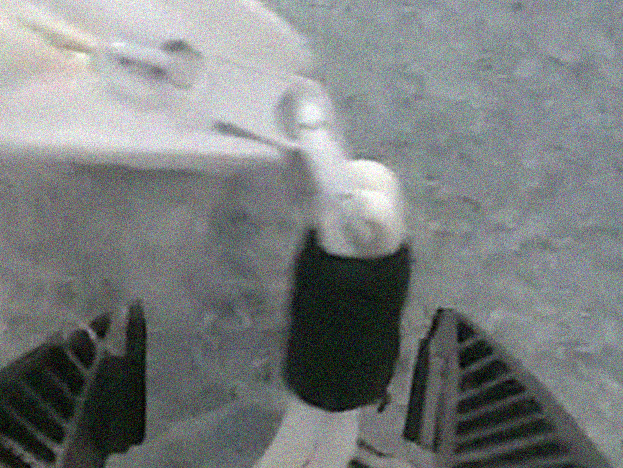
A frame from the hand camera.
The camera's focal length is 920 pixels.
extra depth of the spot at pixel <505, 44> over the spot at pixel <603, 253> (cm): 7.4
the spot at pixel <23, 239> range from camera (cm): 27.6
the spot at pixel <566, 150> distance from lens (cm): 34.1
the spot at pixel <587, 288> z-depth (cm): 29.3
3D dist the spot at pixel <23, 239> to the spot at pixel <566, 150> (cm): 19.2
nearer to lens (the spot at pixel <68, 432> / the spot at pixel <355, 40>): spot at pixel <68, 432>
